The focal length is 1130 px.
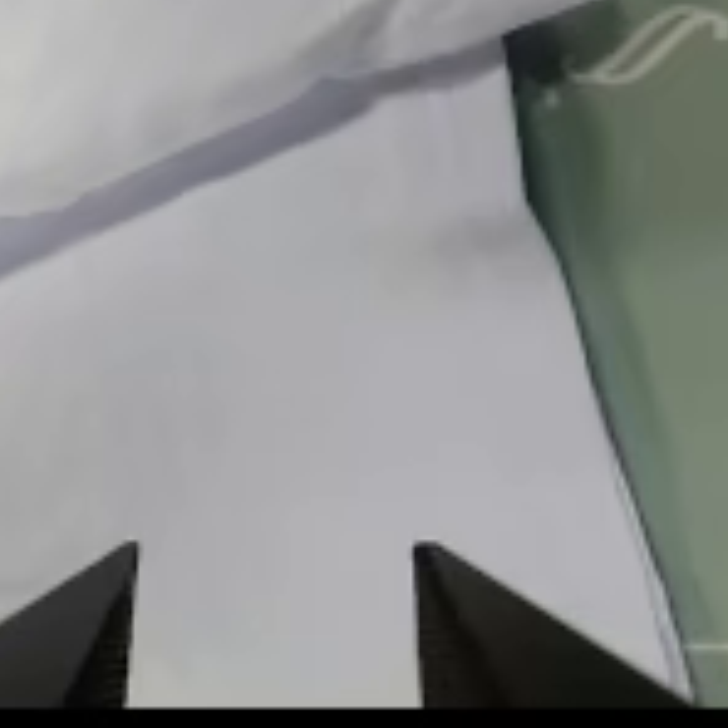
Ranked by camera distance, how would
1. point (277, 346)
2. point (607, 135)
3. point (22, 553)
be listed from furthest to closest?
point (22, 553), point (277, 346), point (607, 135)

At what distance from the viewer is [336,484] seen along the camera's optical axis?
0.298 meters

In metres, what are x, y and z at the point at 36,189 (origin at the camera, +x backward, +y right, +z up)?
(-0.342, -0.101, 0.054)

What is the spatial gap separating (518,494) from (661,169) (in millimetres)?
82

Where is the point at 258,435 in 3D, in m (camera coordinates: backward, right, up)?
(-0.311, -0.029, -0.020)

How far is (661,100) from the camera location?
0.212 m

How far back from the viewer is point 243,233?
293mm

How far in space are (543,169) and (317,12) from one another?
0.068 meters

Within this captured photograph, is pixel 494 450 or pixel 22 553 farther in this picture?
pixel 22 553

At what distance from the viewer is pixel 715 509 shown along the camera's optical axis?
23.0cm

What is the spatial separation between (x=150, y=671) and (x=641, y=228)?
0.778ft

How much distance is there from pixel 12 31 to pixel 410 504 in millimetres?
184

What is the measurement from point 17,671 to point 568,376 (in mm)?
141

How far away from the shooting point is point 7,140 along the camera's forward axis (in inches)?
13.51

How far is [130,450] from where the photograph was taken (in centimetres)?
35.2

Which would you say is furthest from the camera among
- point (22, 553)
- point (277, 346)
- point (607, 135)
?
point (22, 553)

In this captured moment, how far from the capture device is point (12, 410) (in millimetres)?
387

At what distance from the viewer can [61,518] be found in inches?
15.25

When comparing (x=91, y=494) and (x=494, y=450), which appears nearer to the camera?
(x=494, y=450)

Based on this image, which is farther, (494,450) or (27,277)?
(27,277)

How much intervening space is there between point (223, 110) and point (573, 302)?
10.5 cm

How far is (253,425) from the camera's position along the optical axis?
312 millimetres

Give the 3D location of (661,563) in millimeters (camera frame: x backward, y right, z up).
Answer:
(-243, 62, -42)
